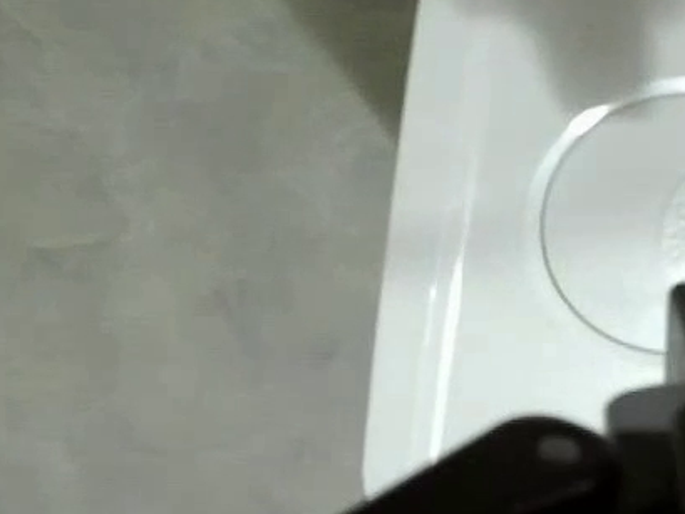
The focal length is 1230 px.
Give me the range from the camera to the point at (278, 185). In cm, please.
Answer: 41.0 cm
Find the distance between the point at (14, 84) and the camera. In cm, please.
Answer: 41.3 cm
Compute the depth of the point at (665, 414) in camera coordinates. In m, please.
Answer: 0.144 m
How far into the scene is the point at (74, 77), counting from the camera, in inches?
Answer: 16.1 in
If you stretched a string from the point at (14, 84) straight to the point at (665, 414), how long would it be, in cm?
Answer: 31.3 cm
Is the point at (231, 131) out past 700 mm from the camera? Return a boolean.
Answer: false
